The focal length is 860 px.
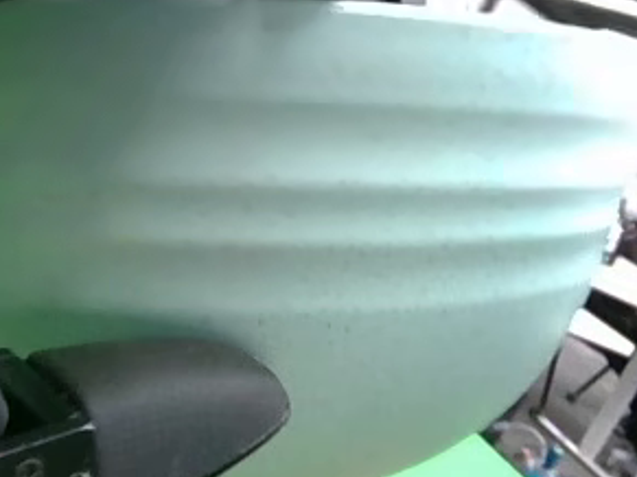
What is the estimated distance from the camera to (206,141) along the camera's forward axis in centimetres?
9.0

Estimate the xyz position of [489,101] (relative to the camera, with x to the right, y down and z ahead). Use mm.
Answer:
(20, -16, 100)

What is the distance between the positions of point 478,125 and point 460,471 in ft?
2.20

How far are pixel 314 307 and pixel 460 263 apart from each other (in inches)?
0.80

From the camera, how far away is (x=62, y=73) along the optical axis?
0.289 feet

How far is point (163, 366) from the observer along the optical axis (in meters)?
0.09

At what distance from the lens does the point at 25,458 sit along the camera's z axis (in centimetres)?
7.4

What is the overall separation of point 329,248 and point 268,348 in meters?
0.01

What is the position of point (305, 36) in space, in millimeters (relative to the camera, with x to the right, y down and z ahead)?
(-1, -21, 88)

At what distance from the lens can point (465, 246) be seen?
10.9 centimetres

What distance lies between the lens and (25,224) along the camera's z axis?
9.5cm

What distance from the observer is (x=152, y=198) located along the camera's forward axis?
0.303 ft

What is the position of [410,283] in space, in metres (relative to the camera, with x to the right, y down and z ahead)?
(0.011, 0.005, 0.107)

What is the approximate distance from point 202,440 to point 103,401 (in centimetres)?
1.3

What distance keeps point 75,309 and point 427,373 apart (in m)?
0.05

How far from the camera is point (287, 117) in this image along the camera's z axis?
0.09m

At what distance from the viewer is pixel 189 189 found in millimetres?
92
